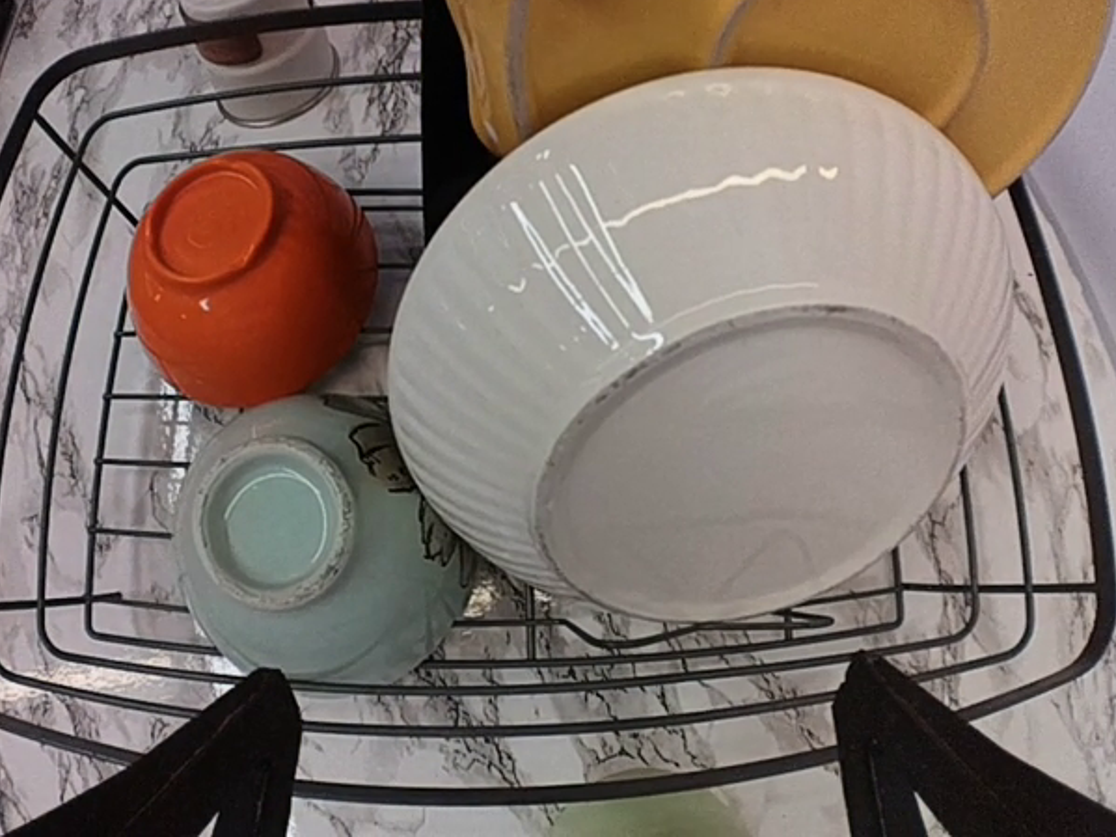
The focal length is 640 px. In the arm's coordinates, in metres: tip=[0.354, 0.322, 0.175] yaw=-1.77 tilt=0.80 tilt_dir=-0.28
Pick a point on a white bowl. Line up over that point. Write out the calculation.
White bowl: pixel (703, 343)
Going straight down, the gripper lands at: (530, 644)
Error right in the picture ~ 0.026 m
Error up in the picture ~ 0.067 m
Picture right, in the arm's axes = (cos(yaw), sin(yaw)) = (cos(-1.77), sin(-1.77)) = (-0.198, -0.980)
Picture up, in the arm's axes = (-sin(yaw), cos(yaw)) = (0.980, -0.198)
Move = error right * picture right + error up * picture up = 0.026 * (-0.198, -0.980) + 0.067 * (0.980, -0.198) = (0.061, -0.039) m
New position = tip + move = (0.354, 0.322) + (0.061, -0.039) = (0.415, 0.283) m
Distance to move = sqrt(0.061**2 + (-0.039)**2) = 0.072 m
Lined up before the move (within 0.02 m)? 0.072 >= 0.02, so no
